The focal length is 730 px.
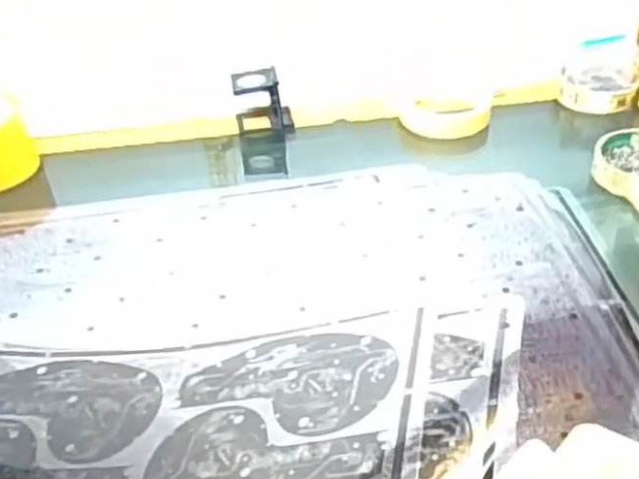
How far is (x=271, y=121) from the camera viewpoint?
745mm

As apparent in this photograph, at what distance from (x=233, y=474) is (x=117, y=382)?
0.13 meters

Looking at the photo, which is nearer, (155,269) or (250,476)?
(250,476)

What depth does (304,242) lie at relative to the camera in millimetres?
584

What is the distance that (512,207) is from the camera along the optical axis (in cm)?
60.8

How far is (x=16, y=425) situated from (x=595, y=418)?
0.35 m

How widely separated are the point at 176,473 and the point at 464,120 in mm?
466

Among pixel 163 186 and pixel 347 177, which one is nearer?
pixel 347 177

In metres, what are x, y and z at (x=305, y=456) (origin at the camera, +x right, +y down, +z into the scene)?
(-0.006, 0.103, 0.340)

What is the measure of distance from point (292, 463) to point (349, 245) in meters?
0.26

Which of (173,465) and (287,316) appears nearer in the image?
(173,465)

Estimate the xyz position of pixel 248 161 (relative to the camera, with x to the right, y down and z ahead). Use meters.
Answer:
(-0.072, -0.078, 0.783)

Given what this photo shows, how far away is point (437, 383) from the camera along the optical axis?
1.118ft

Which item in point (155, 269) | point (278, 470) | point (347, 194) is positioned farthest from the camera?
point (347, 194)

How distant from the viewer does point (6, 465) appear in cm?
41.4

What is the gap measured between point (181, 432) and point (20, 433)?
10.7cm

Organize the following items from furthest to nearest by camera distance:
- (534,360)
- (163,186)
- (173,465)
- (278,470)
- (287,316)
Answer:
(163,186), (287,316), (534,360), (173,465), (278,470)

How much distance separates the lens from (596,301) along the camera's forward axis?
20.00 inches

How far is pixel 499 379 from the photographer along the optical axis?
32.4 cm

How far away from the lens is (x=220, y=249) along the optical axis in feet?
1.91

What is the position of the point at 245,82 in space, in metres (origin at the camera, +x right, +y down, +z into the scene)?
(-0.069, -0.147, 0.732)

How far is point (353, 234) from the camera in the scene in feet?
1.94

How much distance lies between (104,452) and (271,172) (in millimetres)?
432
